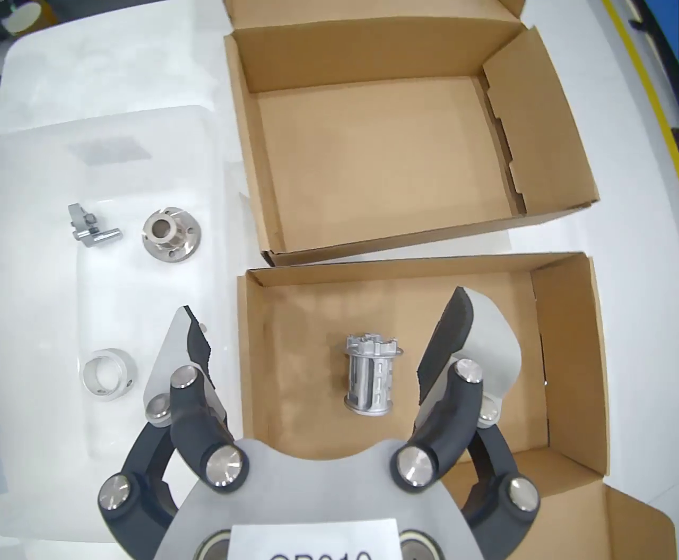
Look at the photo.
**What distance is the point at (494, 346) from the camera at?
A. 116 mm
B. 81 mm**
B

**Which is the more faraway one, the point at (333, 291) or the point at (441, 396)?
A. the point at (441, 396)
B. the point at (333, 291)**
B

**Is the distance from the camera to the point at (156, 50) smaller than the distance from the camera to the point at (570, 481)?
A. Yes
B. No**
B

**ok so the point at (269, 216) and the point at (121, 51), which one is further away from the camera in this shot
A. the point at (269, 216)
B. the point at (121, 51)**
B

**Give the 3D distance separating the point at (494, 346) and the point at (441, 396).
A. 45 mm
B. 25 mm**
B

